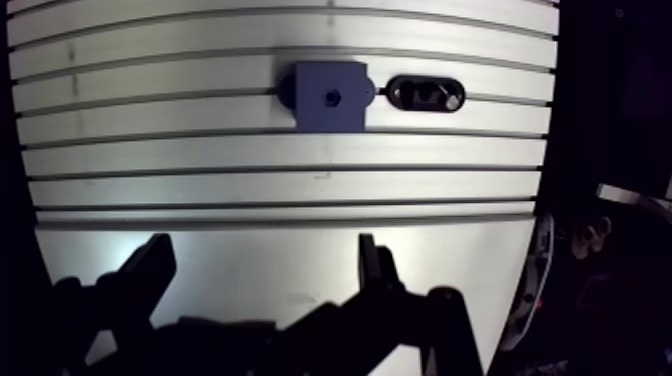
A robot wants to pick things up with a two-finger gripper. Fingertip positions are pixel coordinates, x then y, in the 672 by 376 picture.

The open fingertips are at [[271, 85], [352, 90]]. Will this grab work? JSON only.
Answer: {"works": false, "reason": "finger_hits_object"}

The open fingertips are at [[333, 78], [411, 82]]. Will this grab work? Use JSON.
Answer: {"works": false, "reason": "finger_hits_object"}

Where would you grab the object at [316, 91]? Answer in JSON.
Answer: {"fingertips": [[288, 95], [368, 94]]}

